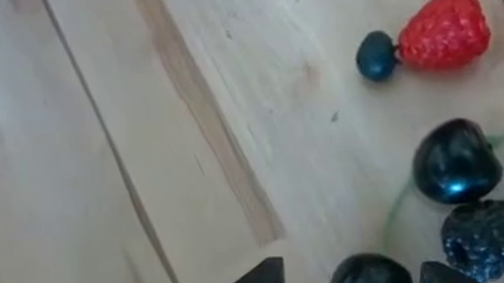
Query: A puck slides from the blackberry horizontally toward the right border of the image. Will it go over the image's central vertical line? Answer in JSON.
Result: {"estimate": "no"}
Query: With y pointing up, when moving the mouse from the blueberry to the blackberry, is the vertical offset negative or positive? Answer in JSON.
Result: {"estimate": "negative"}
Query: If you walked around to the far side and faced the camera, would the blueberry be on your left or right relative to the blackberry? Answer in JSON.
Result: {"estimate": "right"}
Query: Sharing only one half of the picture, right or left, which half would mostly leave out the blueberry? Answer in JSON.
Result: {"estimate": "left"}
